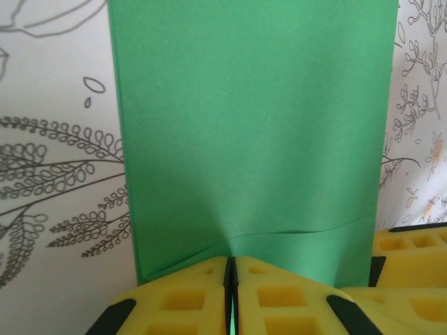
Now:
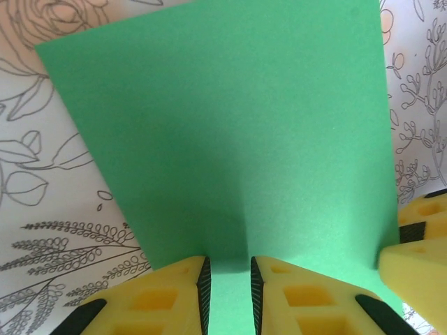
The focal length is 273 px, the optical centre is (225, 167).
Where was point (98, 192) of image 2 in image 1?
[85, 79]
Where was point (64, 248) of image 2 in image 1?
[42, 161]
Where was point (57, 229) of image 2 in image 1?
[29, 130]
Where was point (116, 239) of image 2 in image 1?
[112, 152]
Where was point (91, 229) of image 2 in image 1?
[78, 134]
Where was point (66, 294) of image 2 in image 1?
[50, 230]
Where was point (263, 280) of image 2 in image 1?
on the gripper
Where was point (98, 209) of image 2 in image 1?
[85, 104]
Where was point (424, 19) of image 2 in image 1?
out of view
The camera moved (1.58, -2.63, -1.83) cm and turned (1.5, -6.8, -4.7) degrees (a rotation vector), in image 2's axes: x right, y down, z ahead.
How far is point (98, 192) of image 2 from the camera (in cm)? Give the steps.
In image 1: (85, 79)
Lens distortion: small
Corrected for the turn = (85, 79) rotated by (-1.5, 6.8, 4.7) degrees = (131, 82)
Parallax in y = 82 - 192 = -110 px
Pixels from centre = 82 - 167 = -85 px
Depth = (focal length * move down - pixels from centre * move ahead) / parallax = (273 * (-2.63) - (-85) * (-1.83)) / (-110) = (-717.99 - 155.55) / (-110) = -873.54 / (-110) = 7.9 cm
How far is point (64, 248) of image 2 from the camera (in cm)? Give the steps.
In image 1: (42, 161)
Lens distortion: small
Corrected for the turn = (42, 161) rotated by (-1.5, 6.8, 4.7) degrees = (87, 156)
Parallax in y = 156 - 248 = -92 px
Pixels from centre = 156 - 167 = -11 px
Depth = (focal length * move down - pixels from centre * move ahead) / parallax = (273 * (-2.63) - (-11) * (-1.83)) / (-92) = (-717.99 - 20.13) / (-92) = -738.12 / (-92) = 8.0 cm
